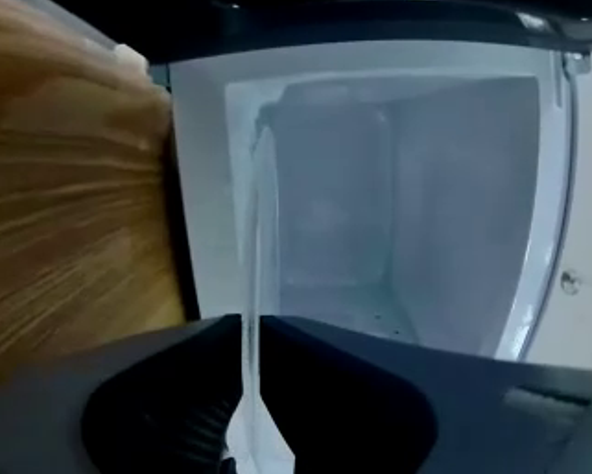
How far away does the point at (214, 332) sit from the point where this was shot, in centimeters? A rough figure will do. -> 10 centimeters
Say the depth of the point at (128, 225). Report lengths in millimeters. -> 121 millimeters
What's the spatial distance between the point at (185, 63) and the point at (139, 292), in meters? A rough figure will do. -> 0.12 meters
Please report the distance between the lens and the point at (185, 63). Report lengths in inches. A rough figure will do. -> 4 inches
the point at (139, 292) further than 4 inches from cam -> yes
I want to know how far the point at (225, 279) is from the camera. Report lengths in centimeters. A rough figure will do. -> 16 centimeters
